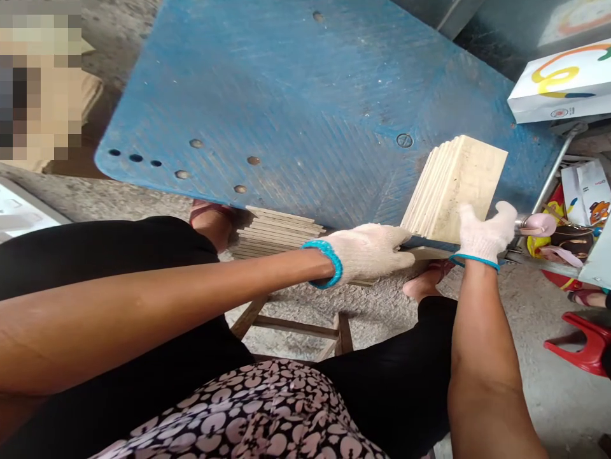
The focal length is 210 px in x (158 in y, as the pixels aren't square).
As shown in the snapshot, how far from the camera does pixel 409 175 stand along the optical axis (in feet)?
1.379

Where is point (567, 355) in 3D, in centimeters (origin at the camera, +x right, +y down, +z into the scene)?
(110.6, 74.9, 62.5)

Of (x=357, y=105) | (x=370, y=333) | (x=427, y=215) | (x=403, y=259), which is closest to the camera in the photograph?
(x=403, y=259)

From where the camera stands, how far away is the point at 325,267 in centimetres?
19.3

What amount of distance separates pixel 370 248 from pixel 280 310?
23.13 inches

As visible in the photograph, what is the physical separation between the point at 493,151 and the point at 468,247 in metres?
0.250

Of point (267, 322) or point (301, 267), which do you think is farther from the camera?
point (267, 322)

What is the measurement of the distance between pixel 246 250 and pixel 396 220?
0.965 feet

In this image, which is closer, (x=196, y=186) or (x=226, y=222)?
(x=196, y=186)

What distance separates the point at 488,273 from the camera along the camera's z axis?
0.734 feet

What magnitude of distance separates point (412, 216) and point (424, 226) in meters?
0.060

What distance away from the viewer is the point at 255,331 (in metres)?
0.728

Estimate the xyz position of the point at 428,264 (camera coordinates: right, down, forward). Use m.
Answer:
(0.385, 0.156, 0.617)

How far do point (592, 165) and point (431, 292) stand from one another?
784 mm

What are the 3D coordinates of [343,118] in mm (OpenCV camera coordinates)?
(68, -278, 405)

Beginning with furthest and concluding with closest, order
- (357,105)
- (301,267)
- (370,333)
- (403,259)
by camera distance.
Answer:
(370,333) > (357,105) > (403,259) > (301,267)

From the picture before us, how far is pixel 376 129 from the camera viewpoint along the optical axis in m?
0.405

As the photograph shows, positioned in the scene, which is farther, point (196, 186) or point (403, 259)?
point (196, 186)

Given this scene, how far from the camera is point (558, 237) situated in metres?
0.550

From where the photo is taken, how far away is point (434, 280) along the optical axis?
582 millimetres

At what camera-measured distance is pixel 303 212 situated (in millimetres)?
443

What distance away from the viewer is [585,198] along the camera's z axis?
0.467 m

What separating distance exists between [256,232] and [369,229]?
23.8 cm
